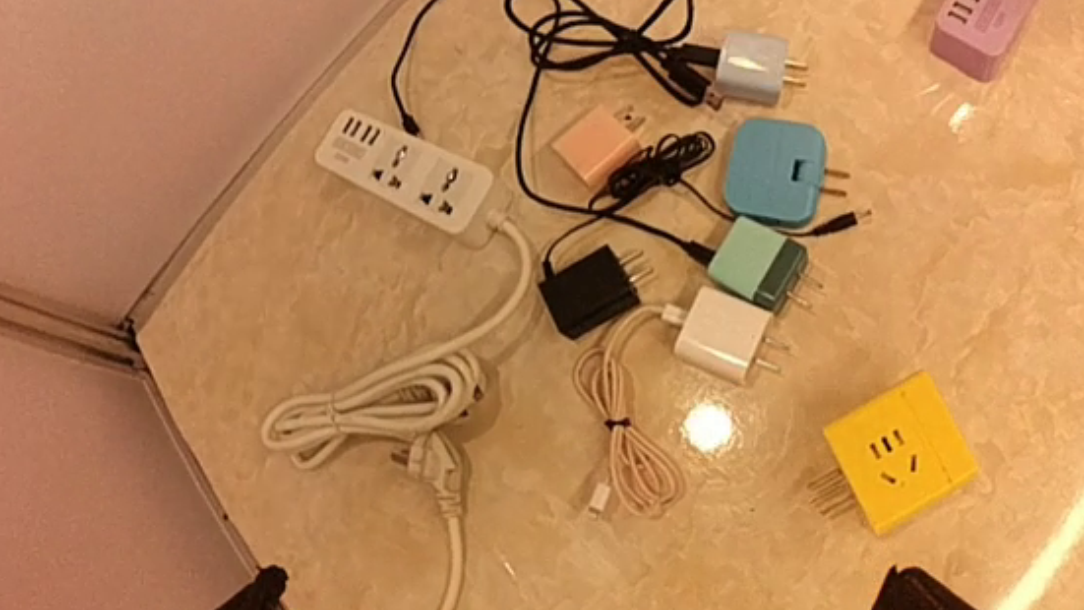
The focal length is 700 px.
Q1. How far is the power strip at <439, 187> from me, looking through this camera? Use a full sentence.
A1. The z-distance from the camera to the power strip at <439, 187> is 45.1 cm.

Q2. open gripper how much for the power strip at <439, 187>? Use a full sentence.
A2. A grasp on the power strip at <439, 187> requires a jaw opening of about 4.9 cm.

